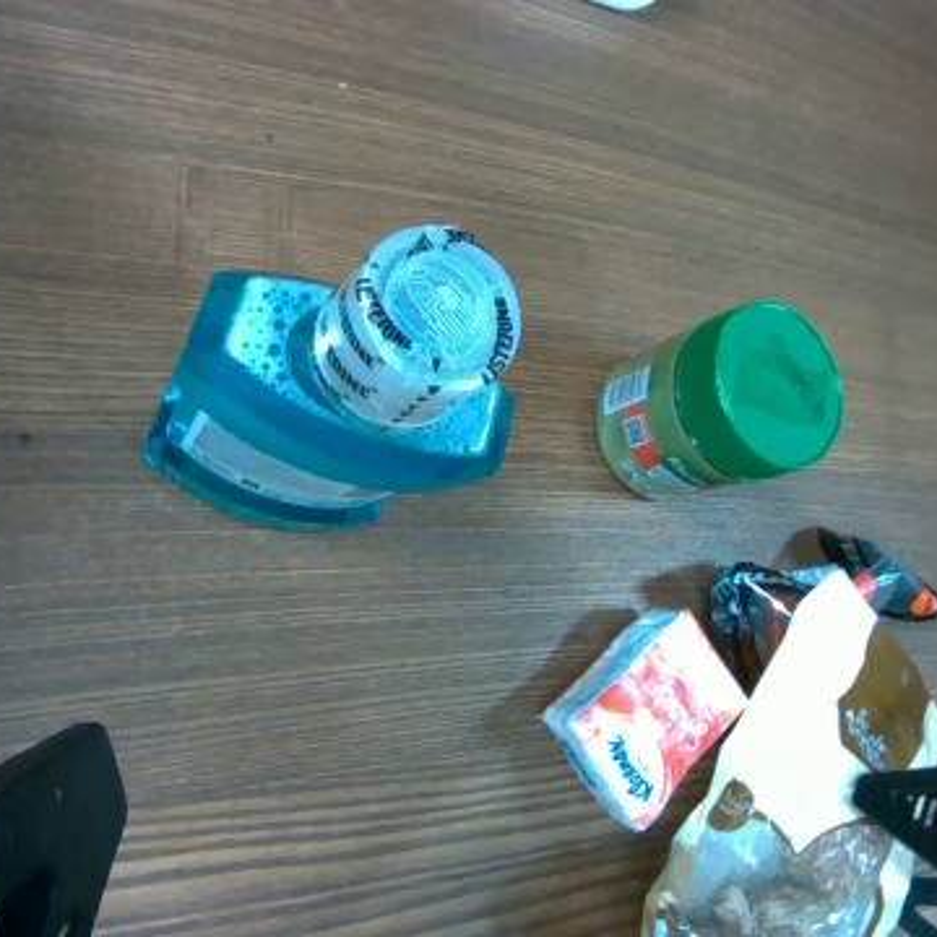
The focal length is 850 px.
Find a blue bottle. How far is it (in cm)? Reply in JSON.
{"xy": [334, 407], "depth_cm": 17.1}
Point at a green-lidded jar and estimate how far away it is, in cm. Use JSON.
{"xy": [722, 404], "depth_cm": 30.2}
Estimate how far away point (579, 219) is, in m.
0.390
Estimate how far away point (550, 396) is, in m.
0.366
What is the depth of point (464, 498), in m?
0.337
